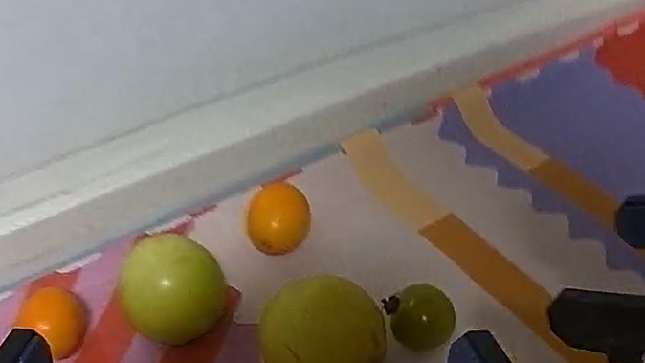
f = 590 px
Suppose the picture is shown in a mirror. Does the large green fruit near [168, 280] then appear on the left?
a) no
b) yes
a
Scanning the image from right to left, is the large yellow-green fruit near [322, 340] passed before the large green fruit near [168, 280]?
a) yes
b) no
a
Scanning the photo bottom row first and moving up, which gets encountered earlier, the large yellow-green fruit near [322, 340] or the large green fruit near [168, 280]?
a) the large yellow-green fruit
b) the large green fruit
a
